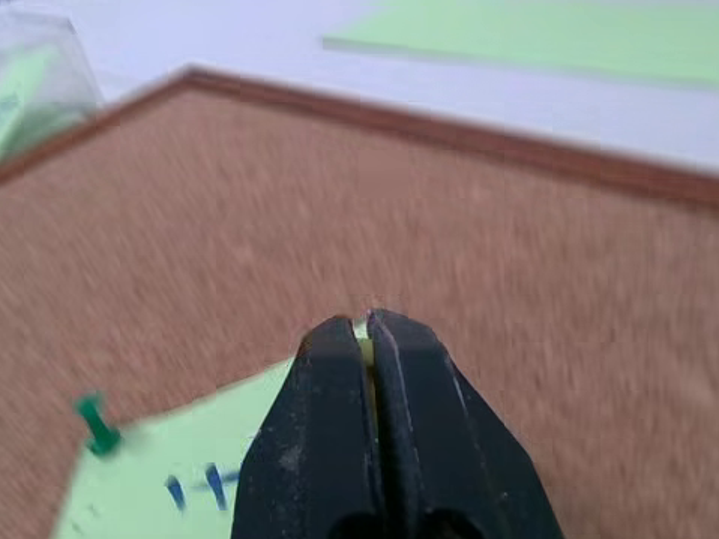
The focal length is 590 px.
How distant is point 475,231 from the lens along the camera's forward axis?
179mm

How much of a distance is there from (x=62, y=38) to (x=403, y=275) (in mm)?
216

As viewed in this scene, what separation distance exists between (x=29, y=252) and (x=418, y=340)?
0.574ft

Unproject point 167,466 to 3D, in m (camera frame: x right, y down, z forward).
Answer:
(-0.043, 0.044, 0.126)

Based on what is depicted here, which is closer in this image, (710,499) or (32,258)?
(710,499)

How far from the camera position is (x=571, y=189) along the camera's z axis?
0.19 m

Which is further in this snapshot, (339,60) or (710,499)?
(339,60)

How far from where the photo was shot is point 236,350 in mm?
152

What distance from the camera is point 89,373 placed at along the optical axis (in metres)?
0.15

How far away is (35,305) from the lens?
179 mm

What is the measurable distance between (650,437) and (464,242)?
0.244ft

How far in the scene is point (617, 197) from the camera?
18.4cm

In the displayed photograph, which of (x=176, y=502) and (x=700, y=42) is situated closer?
(x=176, y=502)

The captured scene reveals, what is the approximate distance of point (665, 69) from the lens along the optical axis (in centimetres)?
26.7

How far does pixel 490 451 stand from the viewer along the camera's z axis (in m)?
0.07

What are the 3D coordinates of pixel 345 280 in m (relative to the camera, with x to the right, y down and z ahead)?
(-0.004, 0.003, 0.169)

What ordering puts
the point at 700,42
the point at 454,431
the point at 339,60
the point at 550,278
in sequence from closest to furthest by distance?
the point at 454,431, the point at 550,278, the point at 700,42, the point at 339,60

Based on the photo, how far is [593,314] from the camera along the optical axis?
0.15 meters

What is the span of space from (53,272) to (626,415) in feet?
0.57

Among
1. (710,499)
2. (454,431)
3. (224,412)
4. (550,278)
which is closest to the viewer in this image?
(454,431)

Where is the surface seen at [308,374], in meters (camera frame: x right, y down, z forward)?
(-0.007, 0.014, 0.076)

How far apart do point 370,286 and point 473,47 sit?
20.6cm

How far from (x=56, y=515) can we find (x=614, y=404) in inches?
4.76
